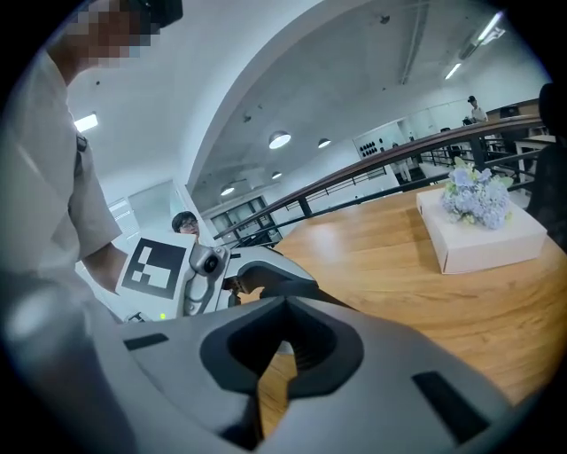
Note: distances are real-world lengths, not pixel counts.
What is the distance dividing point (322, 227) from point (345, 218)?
0.12m

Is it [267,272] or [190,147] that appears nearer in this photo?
[267,272]

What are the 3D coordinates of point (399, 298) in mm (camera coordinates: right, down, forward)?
(201, 120, 178)

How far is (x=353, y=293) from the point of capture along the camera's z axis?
0.805 ft

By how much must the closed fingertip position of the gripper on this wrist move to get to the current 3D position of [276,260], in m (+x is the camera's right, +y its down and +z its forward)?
(-0.003, -0.017, 0.051)

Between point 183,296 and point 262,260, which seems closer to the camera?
point 183,296

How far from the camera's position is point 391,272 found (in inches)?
9.27

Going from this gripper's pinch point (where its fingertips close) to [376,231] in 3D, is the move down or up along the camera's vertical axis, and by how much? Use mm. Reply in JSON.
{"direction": "up", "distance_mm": 48}

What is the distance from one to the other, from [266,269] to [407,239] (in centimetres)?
37.5

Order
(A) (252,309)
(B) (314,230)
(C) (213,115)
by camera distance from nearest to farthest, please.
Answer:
(A) (252,309), (B) (314,230), (C) (213,115)

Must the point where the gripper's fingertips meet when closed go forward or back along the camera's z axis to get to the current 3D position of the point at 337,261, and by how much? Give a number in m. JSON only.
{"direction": "forward", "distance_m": 0.269}

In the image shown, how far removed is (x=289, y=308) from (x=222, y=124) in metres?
1.94

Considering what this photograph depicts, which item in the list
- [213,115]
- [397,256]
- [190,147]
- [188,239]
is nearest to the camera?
[188,239]

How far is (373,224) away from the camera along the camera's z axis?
449 millimetres

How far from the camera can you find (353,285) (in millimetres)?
263

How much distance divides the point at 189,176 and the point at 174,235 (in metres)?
2.62

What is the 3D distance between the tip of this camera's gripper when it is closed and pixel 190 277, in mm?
86

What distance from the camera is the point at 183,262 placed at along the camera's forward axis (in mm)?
107

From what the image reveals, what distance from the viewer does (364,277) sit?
0.27m

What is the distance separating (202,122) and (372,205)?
6.433 feet

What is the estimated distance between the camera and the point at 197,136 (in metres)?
1.38

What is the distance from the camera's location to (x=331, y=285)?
30.0cm

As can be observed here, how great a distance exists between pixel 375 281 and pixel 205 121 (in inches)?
79.79

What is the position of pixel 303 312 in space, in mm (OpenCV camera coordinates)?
(12, 55, 80)

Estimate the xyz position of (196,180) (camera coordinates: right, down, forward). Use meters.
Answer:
(-1.721, -0.966, 2.221)

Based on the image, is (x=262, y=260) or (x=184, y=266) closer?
(x=184, y=266)

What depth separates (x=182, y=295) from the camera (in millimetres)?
96
